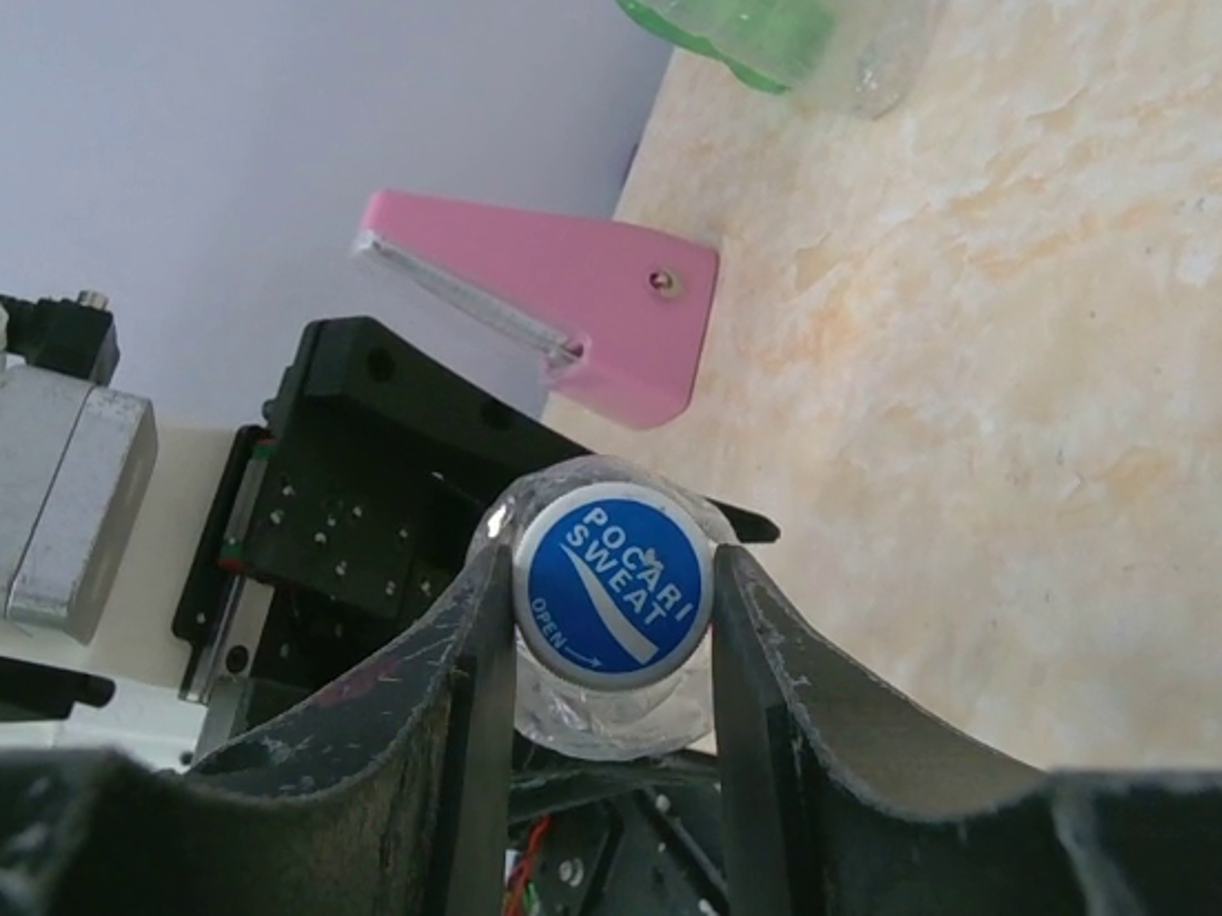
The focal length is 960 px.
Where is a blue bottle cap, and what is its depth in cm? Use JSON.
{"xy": [611, 560], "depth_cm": 13.0}
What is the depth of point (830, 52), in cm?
45.3
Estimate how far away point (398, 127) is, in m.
0.766
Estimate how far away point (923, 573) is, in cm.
35.0
